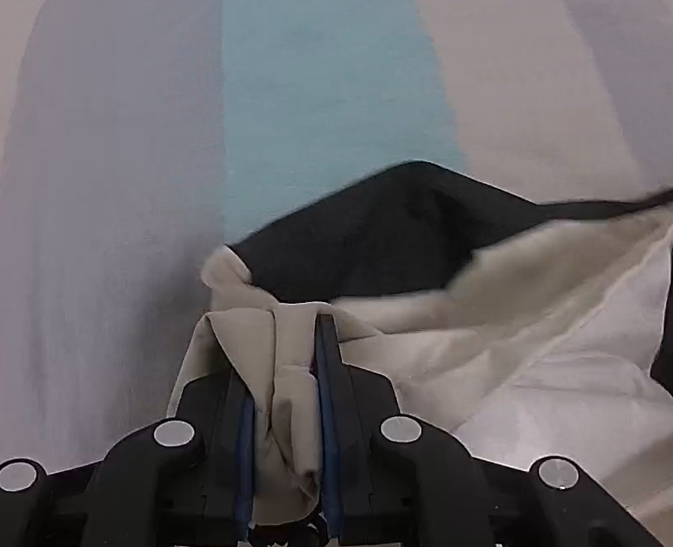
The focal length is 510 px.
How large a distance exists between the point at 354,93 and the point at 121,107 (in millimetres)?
147

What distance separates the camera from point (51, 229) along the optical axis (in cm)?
25.5

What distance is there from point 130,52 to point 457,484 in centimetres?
32.1

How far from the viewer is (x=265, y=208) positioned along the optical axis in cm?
27.6

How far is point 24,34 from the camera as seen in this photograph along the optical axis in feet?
0.93

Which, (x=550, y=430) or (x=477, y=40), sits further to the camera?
(x=477, y=40)

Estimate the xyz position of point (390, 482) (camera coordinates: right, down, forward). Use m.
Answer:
(0.009, 0.032, 0.073)

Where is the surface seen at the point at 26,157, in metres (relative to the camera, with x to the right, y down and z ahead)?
(-0.188, -0.067, 0.263)

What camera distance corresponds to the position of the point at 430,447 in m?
0.08

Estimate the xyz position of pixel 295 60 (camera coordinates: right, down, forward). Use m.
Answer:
(-0.025, -0.136, 0.306)

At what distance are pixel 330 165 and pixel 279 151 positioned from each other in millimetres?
31

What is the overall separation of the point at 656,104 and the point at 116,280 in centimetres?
42.1

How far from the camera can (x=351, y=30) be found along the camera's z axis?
0.32 metres

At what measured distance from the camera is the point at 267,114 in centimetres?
29.4

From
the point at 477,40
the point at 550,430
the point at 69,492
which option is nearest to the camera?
the point at 69,492

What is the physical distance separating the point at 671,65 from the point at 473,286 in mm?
340

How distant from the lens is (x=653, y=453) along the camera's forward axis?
0.22 m

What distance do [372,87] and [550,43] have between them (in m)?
0.16

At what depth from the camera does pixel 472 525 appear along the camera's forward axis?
0.197 ft

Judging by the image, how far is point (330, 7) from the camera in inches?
12.62

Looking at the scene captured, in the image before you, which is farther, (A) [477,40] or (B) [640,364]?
(A) [477,40]

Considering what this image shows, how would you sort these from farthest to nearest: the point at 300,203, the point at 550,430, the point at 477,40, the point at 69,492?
1. the point at 477,40
2. the point at 300,203
3. the point at 550,430
4. the point at 69,492

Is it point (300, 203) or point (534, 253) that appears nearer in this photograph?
point (534, 253)
